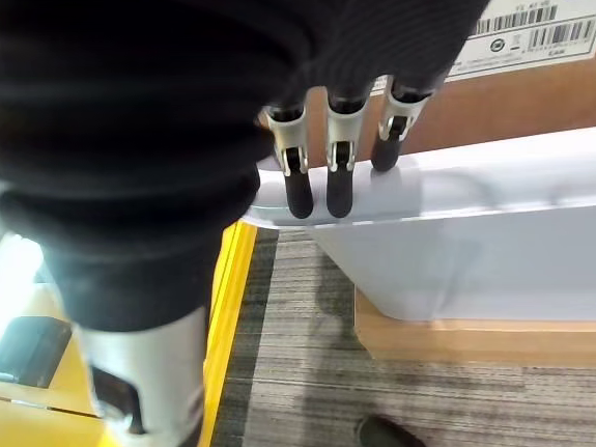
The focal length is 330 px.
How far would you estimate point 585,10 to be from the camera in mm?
176

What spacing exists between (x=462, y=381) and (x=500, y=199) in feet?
1.810

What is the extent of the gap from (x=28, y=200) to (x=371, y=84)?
0.084 metres

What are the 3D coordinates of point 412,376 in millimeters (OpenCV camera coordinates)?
(208, 281, 600)

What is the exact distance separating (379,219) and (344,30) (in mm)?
104

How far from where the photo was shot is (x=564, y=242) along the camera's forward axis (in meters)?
0.174

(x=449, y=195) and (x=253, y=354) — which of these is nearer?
(x=449, y=195)

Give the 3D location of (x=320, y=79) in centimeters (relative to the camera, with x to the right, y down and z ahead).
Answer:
(0.5, -3.5, 8.1)

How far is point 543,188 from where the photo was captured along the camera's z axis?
139mm

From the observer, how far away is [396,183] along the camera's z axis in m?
0.150

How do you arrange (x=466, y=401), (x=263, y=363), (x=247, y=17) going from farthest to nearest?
(x=263, y=363) > (x=466, y=401) > (x=247, y=17)

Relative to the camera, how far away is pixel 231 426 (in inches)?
25.29

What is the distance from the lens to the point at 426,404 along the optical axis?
57.4 centimetres

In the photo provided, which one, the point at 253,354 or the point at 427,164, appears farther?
the point at 253,354

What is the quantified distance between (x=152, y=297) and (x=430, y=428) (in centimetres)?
64.9

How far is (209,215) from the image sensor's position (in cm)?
6.4

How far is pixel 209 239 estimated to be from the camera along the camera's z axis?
0.215 ft

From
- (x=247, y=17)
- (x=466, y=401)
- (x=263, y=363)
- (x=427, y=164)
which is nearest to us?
(x=247, y=17)

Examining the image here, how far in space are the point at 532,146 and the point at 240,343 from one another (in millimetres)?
692

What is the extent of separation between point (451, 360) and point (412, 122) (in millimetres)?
568

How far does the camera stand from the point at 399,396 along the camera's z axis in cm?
59.0

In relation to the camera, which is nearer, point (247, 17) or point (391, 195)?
point (247, 17)

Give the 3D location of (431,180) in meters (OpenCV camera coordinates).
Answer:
(0.058, -0.018, 0.146)
